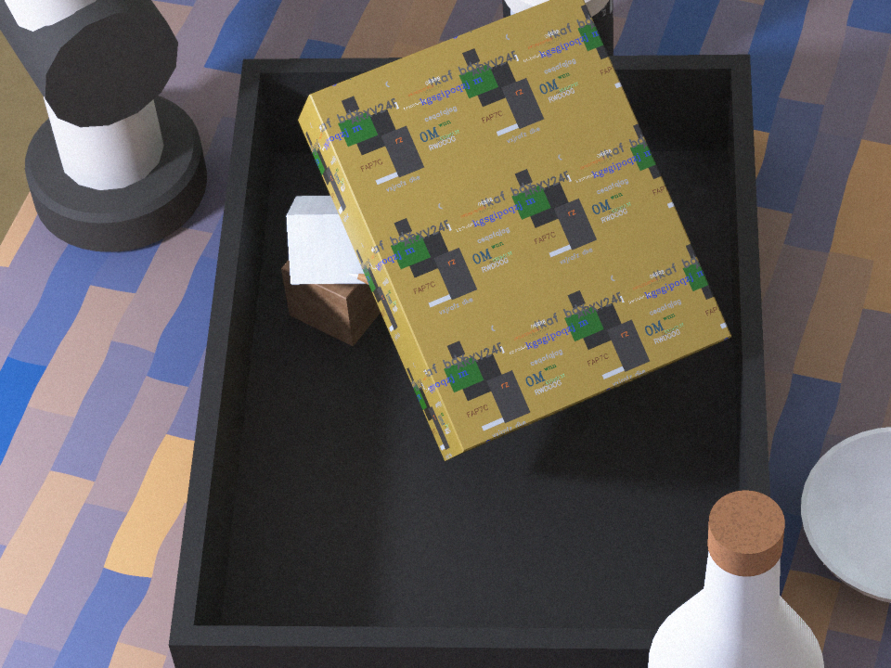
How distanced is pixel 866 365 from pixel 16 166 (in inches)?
47.11

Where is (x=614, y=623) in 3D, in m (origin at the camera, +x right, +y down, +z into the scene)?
(0.089, 0.153, 1.285)

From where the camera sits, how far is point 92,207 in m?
1.441

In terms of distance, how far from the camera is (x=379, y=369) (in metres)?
1.396

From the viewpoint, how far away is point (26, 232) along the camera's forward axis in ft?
4.848

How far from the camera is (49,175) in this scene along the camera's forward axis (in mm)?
1458

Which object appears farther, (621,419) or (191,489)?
(621,419)

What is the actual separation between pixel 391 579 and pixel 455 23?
419 mm

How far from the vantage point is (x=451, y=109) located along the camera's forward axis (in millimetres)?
1275

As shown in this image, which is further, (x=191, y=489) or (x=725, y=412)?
(x=725, y=412)

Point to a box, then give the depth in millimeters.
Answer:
[510,223], 1272 millimeters

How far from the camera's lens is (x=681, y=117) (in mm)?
1459

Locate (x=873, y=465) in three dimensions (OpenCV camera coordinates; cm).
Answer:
(23.2, 7.1, 132.0)

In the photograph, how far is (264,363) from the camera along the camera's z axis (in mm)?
1403

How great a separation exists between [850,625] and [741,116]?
1.006ft

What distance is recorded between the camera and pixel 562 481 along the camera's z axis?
1342mm

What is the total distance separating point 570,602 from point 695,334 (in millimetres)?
157

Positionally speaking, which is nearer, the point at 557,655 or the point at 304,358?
the point at 557,655
